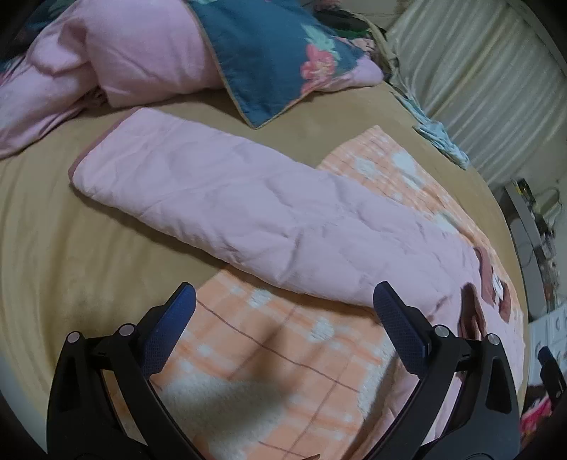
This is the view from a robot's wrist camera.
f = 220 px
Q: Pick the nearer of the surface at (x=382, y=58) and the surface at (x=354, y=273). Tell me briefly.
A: the surface at (x=354, y=273)
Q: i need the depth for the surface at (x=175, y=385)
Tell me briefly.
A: Roughly 4 inches.
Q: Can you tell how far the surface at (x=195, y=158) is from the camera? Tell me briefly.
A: The surface at (x=195, y=158) sits about 8 inches away.
